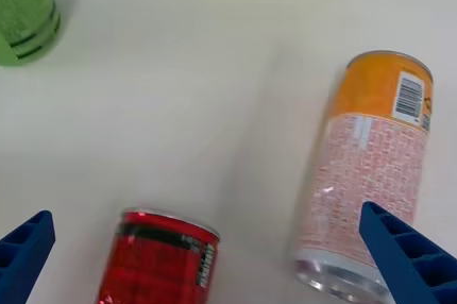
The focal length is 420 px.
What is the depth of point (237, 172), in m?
0.257
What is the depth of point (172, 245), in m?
0.184
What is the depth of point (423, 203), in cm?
25.1
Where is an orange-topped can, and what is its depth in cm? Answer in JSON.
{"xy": [365, 183], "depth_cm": 20.6}
